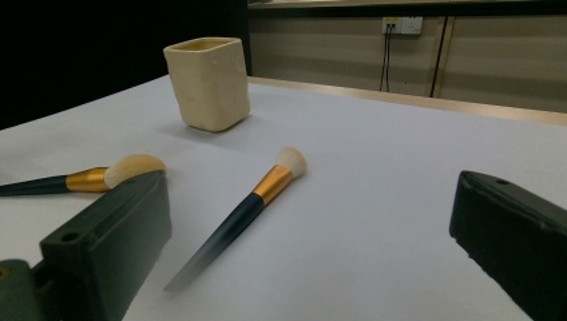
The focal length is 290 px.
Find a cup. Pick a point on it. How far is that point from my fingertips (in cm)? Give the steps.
Where the fingertips would meet: pixel (306, 177), depth ~ 11.2 cm
Cup: pixel (205, 59), depth ~ 33.8 cm
Ahead = object depth - fingertip depth = 33.8 - 11.2 = 22.6 cm
Right of the fingertips ~ -9.9 cm
Down from the fingertips ~ -12.4 cm
Straight-line distance = sqrt(ahead**2 + right**2 + down**2) = sqrt(22.6**2 + (-9.9)**2 + (-12.4)**2) = 27.6 cm
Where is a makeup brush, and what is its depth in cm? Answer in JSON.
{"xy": [290, 166], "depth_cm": 28.2}
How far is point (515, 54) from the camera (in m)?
1.180
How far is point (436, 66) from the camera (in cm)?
134.0
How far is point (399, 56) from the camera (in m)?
1.391
